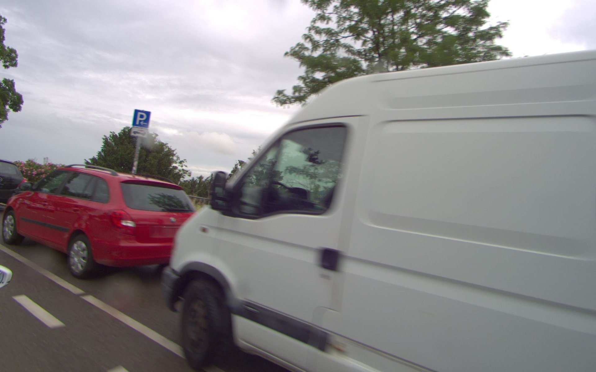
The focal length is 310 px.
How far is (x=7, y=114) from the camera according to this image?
67.0 ft

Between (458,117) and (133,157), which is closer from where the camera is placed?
(458,117)

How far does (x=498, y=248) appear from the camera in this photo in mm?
1499

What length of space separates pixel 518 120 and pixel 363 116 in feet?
2.84

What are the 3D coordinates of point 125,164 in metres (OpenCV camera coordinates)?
(-12.00, -2.01, 21.13)

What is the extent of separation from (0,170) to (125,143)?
13.0m

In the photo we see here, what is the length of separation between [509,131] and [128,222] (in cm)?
417

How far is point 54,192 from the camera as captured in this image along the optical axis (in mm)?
4983

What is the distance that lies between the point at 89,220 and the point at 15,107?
90.7ft

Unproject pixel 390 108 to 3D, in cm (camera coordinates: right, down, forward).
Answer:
(59, -54, 198)

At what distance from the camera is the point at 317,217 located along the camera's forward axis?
2068 mm

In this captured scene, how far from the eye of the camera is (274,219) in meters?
2.23

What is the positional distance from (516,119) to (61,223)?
18.2 feet

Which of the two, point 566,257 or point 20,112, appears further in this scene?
point 20,112

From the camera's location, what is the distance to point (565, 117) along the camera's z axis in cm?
152

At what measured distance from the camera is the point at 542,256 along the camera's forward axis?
56.8 inches

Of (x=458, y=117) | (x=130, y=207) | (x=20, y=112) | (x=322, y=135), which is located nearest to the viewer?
(x=458, y=117)

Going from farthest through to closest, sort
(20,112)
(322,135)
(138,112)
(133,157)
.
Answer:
(20,112)
(133,157)
(138,112)
(322,135)

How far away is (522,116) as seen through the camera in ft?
5.28

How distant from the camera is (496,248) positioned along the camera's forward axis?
1.51 meters

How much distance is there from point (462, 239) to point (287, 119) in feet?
4.68

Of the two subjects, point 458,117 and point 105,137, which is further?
point 105,137

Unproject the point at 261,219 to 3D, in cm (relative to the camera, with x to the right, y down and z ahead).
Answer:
(-29, 19, 233)
